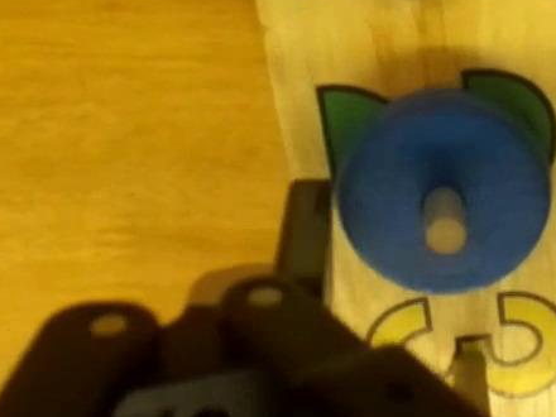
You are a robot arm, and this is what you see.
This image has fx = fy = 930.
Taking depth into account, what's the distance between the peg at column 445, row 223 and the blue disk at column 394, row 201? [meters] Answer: Roughly 0.011 m.
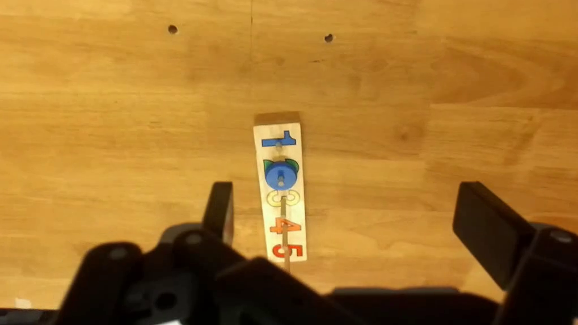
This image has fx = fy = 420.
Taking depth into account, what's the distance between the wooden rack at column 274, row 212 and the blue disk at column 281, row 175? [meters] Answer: Roughly 0.064 m.
